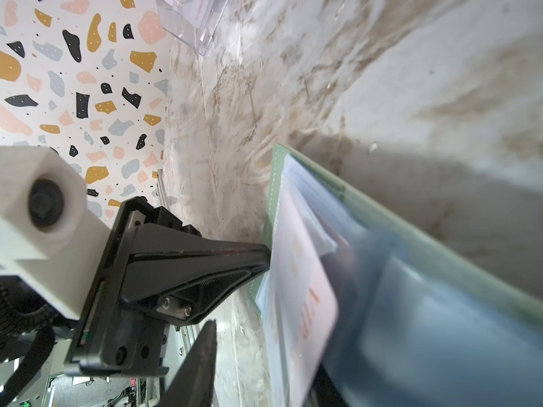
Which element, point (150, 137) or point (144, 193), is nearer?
point (150, 137)

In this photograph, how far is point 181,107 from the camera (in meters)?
0.363

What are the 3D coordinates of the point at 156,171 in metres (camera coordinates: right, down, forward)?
(-0.328, -0.085, 0.619)

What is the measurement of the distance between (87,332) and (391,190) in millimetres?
153

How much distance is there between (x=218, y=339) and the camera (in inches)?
8.83

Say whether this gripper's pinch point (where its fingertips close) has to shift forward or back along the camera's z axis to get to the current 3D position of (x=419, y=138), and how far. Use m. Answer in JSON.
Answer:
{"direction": "back", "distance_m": 0.019}

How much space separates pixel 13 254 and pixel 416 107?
0.480ft

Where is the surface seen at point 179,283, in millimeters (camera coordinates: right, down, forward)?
(-50, 40, 119)

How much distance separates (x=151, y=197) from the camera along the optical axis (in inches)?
25.64

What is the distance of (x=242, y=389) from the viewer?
0.180 metres

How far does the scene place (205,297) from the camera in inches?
5.98

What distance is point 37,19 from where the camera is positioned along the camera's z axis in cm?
38.1

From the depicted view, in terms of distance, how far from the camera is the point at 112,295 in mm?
116

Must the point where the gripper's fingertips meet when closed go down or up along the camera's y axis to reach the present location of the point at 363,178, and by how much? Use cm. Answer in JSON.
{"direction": "up", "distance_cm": 5.8}

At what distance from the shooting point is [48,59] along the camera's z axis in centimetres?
41.3

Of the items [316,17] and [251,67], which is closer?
[316,17]

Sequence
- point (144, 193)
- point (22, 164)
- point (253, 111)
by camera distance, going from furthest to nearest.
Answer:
1. point (144, 193)
2. point (253, 111)
3. point (22, 164)

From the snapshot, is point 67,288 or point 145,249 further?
point 145,249

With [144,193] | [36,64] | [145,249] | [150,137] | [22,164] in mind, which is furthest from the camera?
[144,193]

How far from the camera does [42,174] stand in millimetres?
80

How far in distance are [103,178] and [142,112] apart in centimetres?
19.9

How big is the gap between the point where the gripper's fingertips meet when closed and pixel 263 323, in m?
0.052

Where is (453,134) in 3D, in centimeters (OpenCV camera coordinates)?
(5.0, -1.8, 6.8)

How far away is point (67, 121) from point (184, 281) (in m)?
0.586

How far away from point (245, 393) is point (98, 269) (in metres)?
0.140

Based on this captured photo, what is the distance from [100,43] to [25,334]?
1.757 feet

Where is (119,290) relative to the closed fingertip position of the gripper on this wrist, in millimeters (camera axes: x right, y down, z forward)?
(-72, -5, 22)
